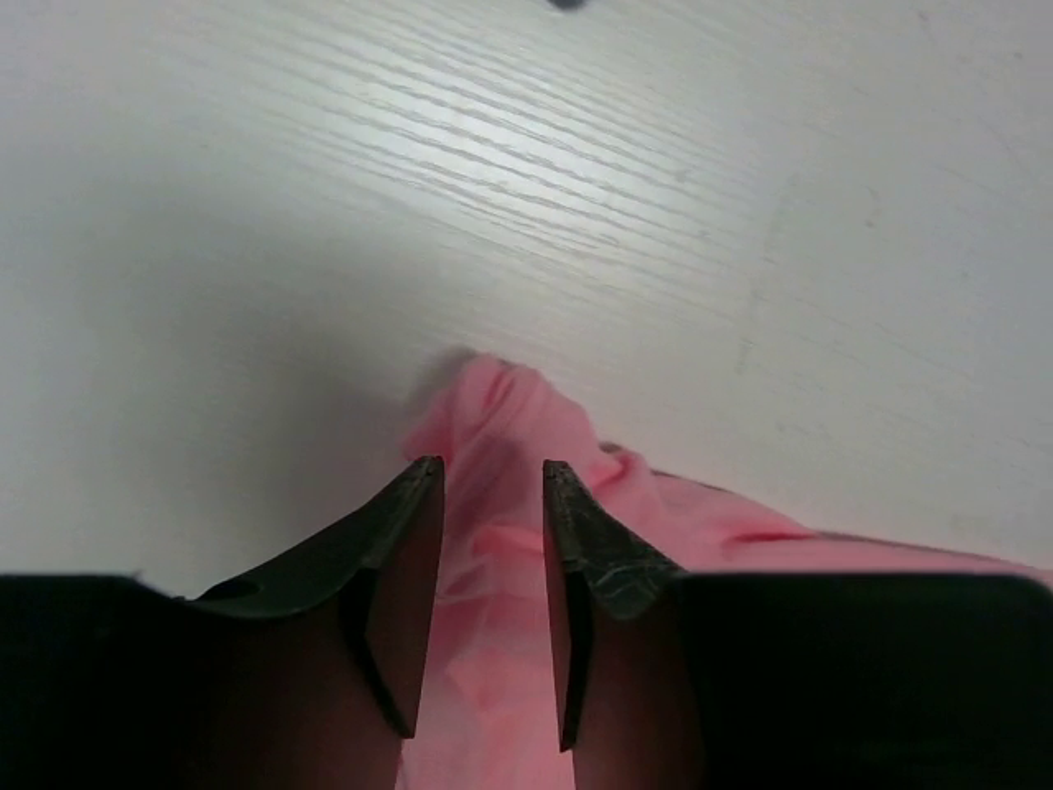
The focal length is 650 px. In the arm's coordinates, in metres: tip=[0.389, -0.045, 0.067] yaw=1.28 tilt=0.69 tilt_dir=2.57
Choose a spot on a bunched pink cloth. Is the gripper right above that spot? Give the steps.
Bunched pink cloth: at (496, 413)
Going straight down, the gripper lands at: (464, 424)
Offset right in the image ~ 0.010 m
Offset up in the image ~ 0.003 m
Image right, in the arm's axes = (cos(yaw), sin(yaw)) = (cos(1.28), sin(1.28)) = (0.287, 0.958)
Image up, in the arm's axes = (-sin(yaw), cos(yaw)) = (-0.958, 0.287)
Move = offset right * image right + offset up * image up = 0.010 * (0.287, 0.958) + 0.003 * (-0.958, 0.287) = (0.000, 0.010) m
Target = tip + move = (0.389, -0.045) + (0.000, 0.010) = (0.389, -0.035) m
Distance to move = sqrt(0.000**2 + 0.010**2) = 0.010 m
Lined up (within 0.02 m)? 0.010 < 0.02, so yes
